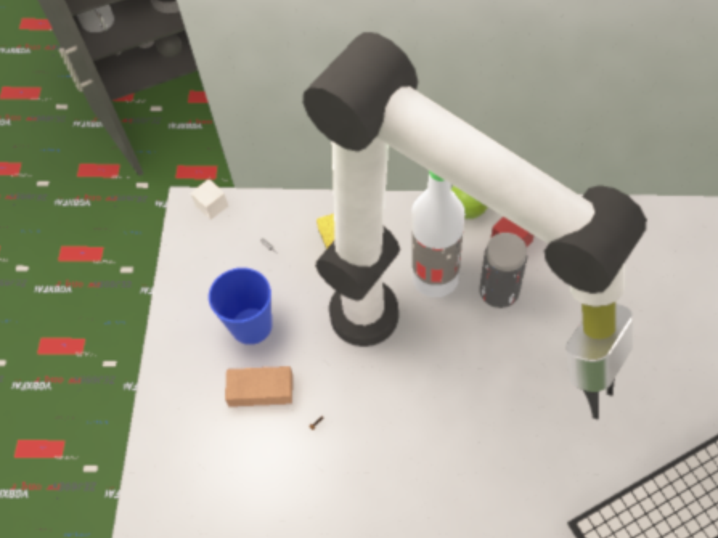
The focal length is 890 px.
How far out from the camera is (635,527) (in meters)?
1.197

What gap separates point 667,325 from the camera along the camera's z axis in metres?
1.370

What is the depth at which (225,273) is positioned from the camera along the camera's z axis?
4.392 ft

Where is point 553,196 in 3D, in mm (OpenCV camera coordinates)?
(206, -77, 932)

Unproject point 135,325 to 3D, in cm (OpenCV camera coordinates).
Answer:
(-51.4, 13.2, 212.3)

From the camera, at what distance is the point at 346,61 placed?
90.0cm

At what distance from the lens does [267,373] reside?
4.377 ft

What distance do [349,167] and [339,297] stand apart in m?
0.418

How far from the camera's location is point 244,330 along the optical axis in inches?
52.32

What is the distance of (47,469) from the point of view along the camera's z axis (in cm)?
196.0

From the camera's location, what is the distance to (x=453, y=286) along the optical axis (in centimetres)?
141.2

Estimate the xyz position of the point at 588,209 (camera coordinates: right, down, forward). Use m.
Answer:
(0.248, -0.065, 0.944)

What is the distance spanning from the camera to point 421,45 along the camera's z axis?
169.1 cm
